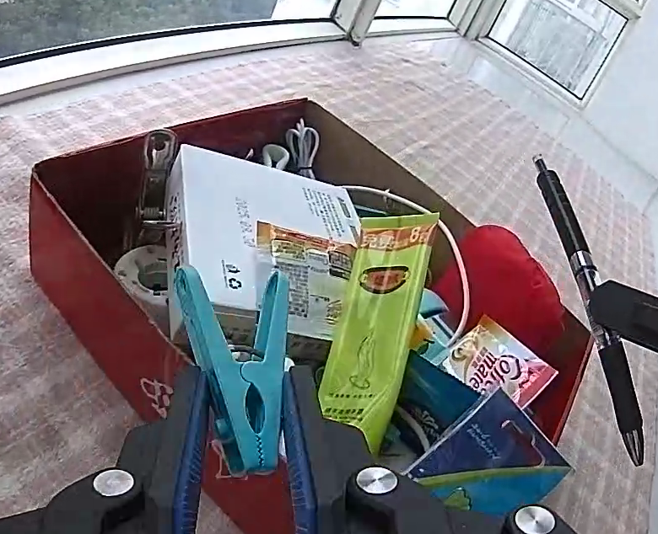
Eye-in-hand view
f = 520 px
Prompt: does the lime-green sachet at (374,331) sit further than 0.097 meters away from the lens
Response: Yes.

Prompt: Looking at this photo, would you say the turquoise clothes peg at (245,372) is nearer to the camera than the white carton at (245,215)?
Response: Yes.

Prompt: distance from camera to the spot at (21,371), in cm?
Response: 24.8 centimeters.

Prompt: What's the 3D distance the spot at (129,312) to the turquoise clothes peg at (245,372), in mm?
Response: 118 millimeters.

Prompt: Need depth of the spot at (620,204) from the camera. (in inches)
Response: 35.8 inches.

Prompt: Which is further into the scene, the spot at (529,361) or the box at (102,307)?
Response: The spot at (529,361).

